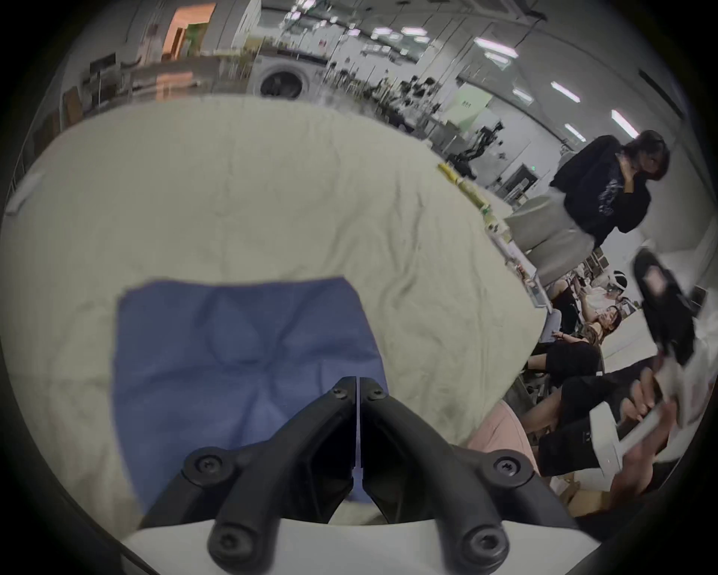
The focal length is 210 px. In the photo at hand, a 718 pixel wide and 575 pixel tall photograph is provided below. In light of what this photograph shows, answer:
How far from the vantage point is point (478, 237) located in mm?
528

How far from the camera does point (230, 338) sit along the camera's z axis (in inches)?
6.09

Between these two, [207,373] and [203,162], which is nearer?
[207,373]

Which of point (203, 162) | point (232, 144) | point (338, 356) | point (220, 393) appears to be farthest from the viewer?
point (232, 144)

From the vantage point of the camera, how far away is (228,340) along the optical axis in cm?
15.3

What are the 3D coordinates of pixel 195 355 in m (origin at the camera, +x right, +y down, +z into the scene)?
(-0.132, 0.054, 0.132)

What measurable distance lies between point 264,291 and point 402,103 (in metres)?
5.604

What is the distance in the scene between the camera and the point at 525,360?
1.106ft

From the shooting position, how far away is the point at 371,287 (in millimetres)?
258

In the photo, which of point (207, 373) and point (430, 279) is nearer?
point (207, 373)

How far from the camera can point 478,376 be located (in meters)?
0.262

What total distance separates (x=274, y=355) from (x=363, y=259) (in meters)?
0.166

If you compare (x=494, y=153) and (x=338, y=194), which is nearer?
(x=338, y=194)

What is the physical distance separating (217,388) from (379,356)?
0.155 metres

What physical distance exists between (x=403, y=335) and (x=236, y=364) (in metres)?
0.179

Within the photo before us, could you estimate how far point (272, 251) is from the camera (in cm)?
22.2

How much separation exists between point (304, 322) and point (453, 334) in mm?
208

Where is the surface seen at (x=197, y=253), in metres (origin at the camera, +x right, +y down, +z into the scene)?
(-0.169, -0.035, 0.178)

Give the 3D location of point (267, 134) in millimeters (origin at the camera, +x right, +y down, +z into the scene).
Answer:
(-206, -342, 363)

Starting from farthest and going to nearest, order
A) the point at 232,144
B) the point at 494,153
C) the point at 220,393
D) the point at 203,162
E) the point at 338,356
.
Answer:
the point at 494,153, the point at 232,144, the point at 203,162, the point at 338,356, the point at 220,393

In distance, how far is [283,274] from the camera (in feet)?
0.703

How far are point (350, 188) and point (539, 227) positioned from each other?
0.878 meters

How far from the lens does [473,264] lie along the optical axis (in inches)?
16.44
